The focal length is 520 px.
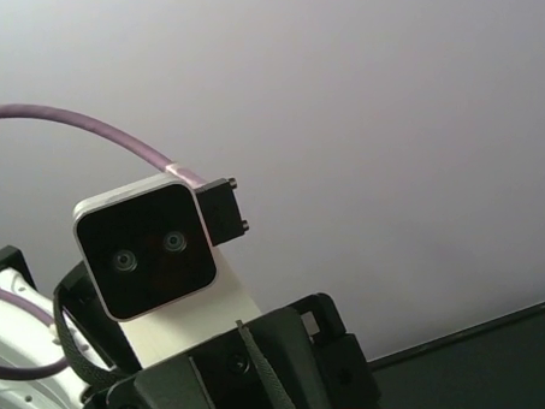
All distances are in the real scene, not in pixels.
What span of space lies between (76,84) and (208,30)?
0.158 meters

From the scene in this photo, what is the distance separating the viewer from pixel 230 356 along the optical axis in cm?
17.4

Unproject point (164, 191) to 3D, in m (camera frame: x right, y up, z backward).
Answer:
(-0.035, 0.004, -0.171)

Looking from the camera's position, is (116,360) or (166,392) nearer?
(166,392)

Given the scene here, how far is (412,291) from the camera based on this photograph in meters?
0.743

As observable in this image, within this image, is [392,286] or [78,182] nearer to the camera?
[78,182]

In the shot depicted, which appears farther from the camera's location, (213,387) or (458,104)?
(458,104)

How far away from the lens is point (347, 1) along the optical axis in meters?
0.581

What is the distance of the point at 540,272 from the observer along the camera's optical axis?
2.491 ft

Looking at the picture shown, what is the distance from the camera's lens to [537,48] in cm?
62.8

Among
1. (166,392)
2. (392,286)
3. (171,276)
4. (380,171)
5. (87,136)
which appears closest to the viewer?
(166,392)

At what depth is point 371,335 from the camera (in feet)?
2.503

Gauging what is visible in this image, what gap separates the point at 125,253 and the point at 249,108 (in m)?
0.463

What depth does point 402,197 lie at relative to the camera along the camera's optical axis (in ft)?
2.239

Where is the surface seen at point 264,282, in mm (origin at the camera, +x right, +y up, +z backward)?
(-11, -105, -707)

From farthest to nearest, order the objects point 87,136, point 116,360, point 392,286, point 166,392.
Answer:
point 392,286, point 87,136, point 116,360, point 166,392

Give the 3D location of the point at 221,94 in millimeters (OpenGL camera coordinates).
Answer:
(-58, 127, -603)

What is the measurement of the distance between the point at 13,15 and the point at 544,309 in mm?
748

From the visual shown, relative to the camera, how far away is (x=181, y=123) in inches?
24.02

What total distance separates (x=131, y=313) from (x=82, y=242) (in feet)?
0.094

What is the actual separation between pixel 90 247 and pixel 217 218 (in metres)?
0.045

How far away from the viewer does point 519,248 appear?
2.420ft

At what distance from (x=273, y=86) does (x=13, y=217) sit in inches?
13.68
